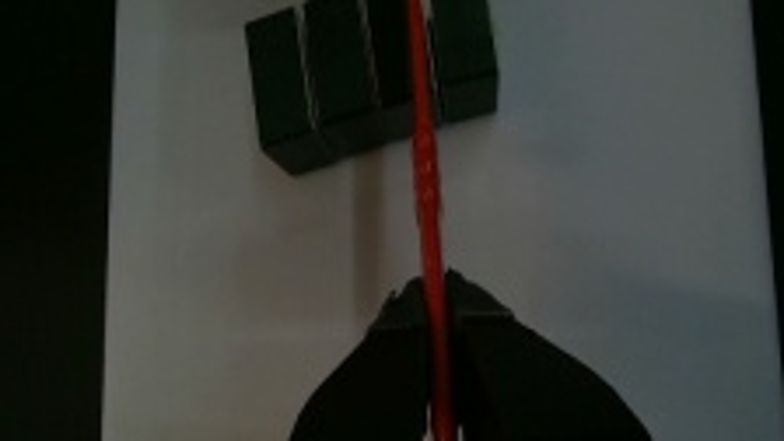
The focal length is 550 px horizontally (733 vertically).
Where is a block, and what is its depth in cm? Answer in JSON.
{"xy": [285, 131], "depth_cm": 20.4}
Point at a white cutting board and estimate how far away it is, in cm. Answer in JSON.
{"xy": [614, 197], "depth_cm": 21.8}
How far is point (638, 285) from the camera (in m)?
0.214
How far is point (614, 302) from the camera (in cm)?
21.5
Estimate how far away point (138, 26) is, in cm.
25.6
